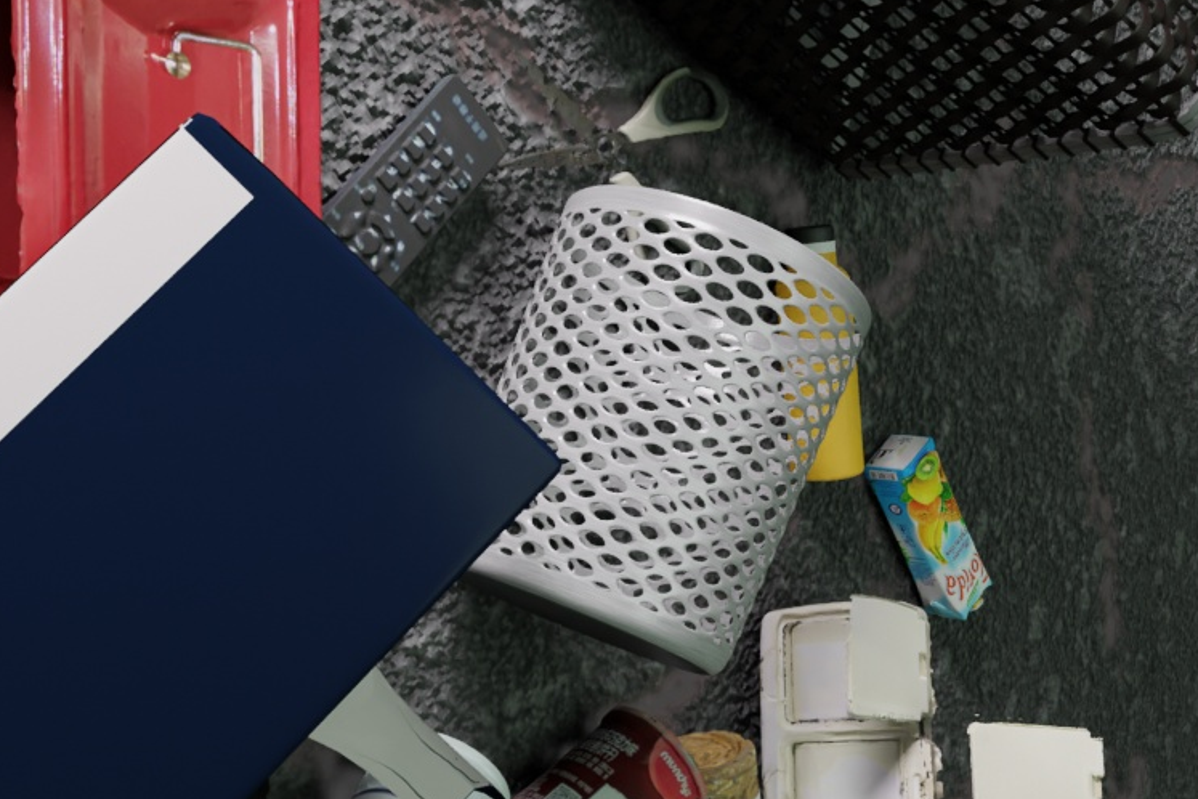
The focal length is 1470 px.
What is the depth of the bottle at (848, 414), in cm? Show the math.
Opposite edges: (816, 225), (837, 481)
Real span ≈ 14.7 cm
Span in the image = √((837 - 816)² + (481 - 225)²) = 257 px
Depth = focal length × real span / span in the image = 1470 × 14.7 / 257 = 84.1 cm
